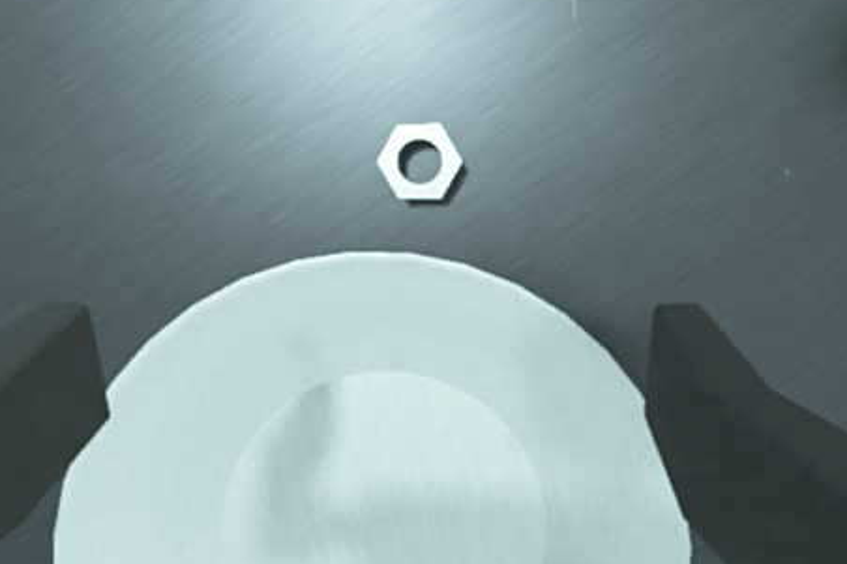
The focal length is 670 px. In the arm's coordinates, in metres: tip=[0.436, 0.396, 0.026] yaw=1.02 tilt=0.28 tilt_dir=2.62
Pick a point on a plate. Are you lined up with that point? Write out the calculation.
Plate: pixel (371, 474)
Going straight down, the gripper lands at: (420, 283)
Offset right in the picture ≈ -0.015 m
Offset up in the picture ≈ -0.057 m
Picture right, in the arm's axes = (cos(yaw), sin(yaw)) = (cos(1.02), sin(1.02)) = (0.523, 0.852)
Picture up, in the arm's axes = (-sin(yaw), cos(yaw)) = (-0.852, 0.523)
Move = offset right × picture right + offset up × picture up = -0.015 × (0.523, 0.852) + (-0.057) × (-0.852, 0.523) = (0.041, -0.043) m
Goal = tip + move = (0.436, 0.396) + (0.041, -0.043) = (0.477, 0.353) m
Length of the move = √(0.041² + (-0.043)²) = 0.059 m
Lined up (within 0.02 m)? 0.059 ≥ 0.02, so no
